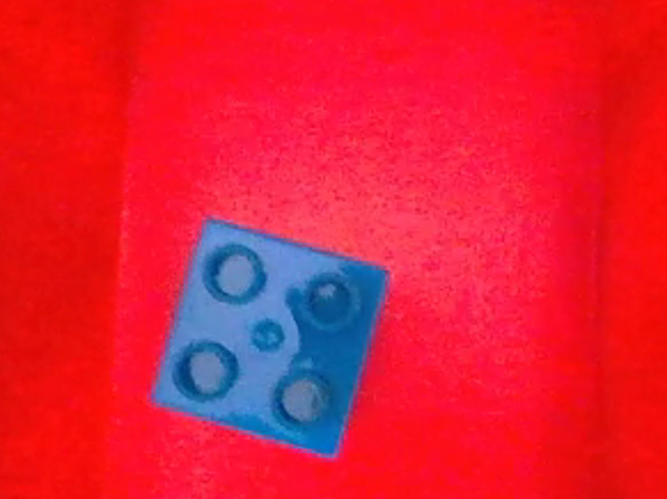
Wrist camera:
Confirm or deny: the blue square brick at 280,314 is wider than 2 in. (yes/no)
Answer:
No
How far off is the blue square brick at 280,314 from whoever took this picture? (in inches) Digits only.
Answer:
5.8
